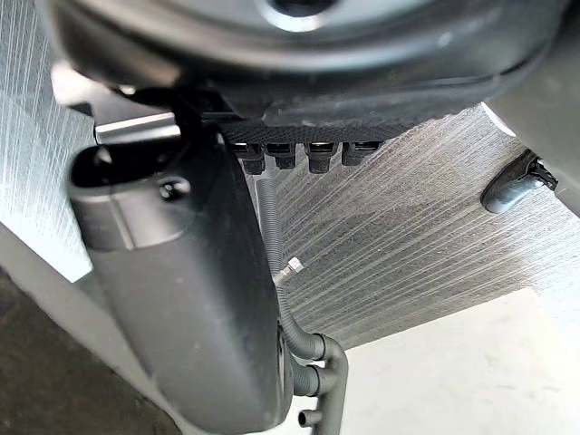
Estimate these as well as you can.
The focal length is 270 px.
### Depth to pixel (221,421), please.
7.5 centimetres.

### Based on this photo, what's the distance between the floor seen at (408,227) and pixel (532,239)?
26.2 centimetres.

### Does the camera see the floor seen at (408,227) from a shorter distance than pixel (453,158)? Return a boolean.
False

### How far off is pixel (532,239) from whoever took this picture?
61.4 centimetres.

